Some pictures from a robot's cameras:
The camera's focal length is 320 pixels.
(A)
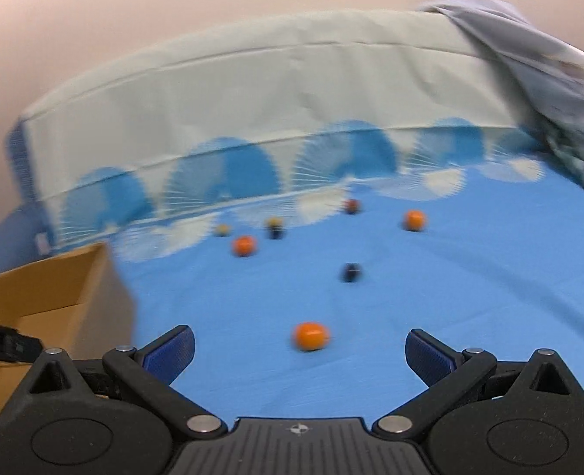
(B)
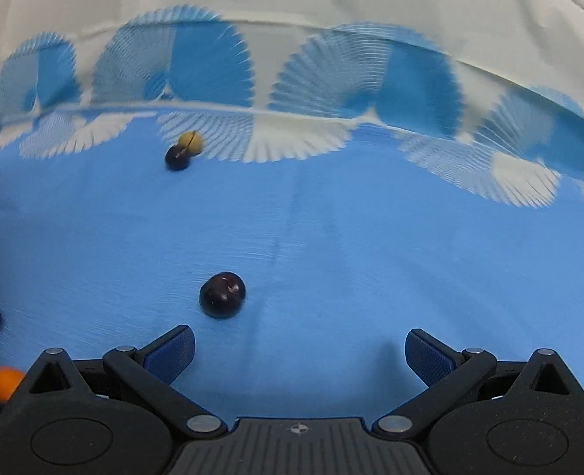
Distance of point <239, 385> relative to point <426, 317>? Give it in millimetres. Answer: 121
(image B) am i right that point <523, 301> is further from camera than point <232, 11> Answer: no
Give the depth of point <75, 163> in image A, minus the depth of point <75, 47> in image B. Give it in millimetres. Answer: 260
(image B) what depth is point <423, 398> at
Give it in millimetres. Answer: 64
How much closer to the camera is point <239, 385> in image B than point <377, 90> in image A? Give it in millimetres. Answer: 550
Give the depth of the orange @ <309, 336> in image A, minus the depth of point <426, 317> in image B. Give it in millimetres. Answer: 194
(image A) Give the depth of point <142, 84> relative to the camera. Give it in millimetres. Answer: 624
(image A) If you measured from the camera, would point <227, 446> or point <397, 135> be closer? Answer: point <227, 446>
